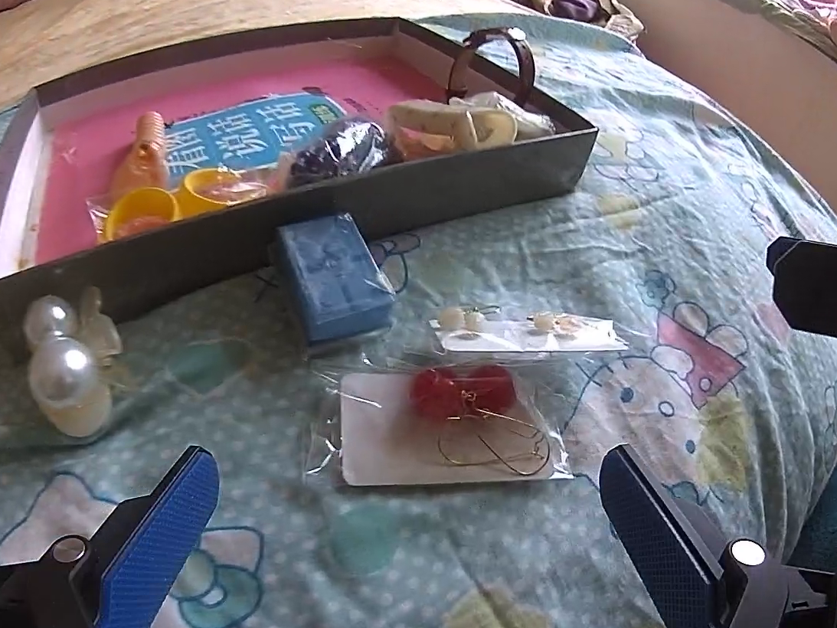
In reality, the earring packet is 1.4 inches wide.
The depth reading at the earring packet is 5.8 inches.
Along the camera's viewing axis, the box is 7.9 inches out.
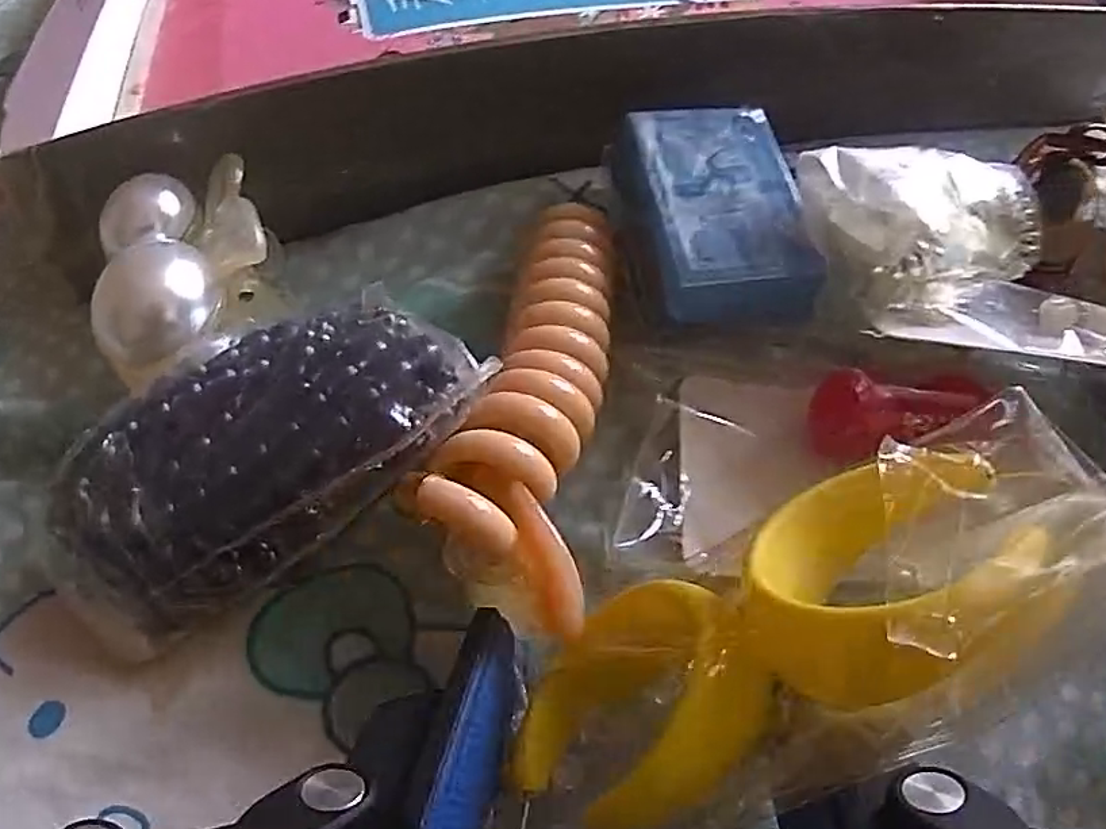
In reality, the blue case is 1.3 inches wide.
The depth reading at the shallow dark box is 5.9 inches.
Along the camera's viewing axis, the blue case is 5.6 inches out.
